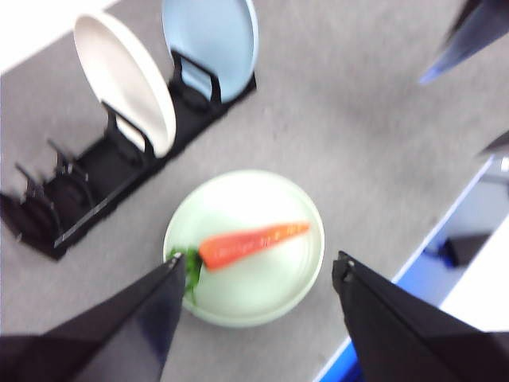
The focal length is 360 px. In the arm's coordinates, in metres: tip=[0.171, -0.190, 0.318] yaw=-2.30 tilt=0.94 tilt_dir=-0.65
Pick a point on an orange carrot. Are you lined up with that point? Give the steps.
Orange carrot: pixel (250, 241)
Going straight down, the gripper lands at: (296, 374)
Gap right in the picture ≈ -0.046 m
Gap up in the picture ≈ 0.146 m
Picture right, in the arm's axes = (cos(yaw), sin(yaw)) = (cos(-2.30), sin(-2.30)) = (-0.666, -0.746)
Picture up, in the arm's axes = (-sin(yaw), cos(yaw)) = (0.746, -0.666)
Move = gap right · picture right + gap up · picture up = -0.046 · (-0.666, -0.746) + 0.146 · (0.746, -0.666) = (0.140, -0.063) m
New position = tip + move = (0.171, -0.190) + (0.140, -0.063) = (0.311, -0.253) m
Length of the move = √(0.140² + (-0.063)²) = 0.154 m
Lined up (within 0.02 m)? 0.154 ≥ 0.02, so no
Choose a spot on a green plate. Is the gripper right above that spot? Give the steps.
Green plate: pixel (274, 278)
Going straight down, the gripper lands at: (296, 374)
Gap right in the picture ≈ -0.019 m
Gap up in the picture ≈ 0.104 m
Picture right, in the arm's axes = (cos(yaw), sin(yaw)) = (cos(-2.30), sin(-2.30)) = (-0.666, -0.746)
Picture up, in the arm's axes = (-sin(yaw), cos(yaw)) = (0.746, -0.666)
Move = gap right · picture right + gap up · picture up = -0.019 · (-0.666, -0.746) + 0.104 · (0.746, -0.666) = (0.090, -0.055) m
New position = tip + move = (0.171, -0.190) + (0.090, -0.055) = (0.261, -0.245) m
Length of the move = √(0.090² + (-0.055)²) = 0.105 m
Lined up (within 0.02 m)? 0.105 ≥ 0.02, so no
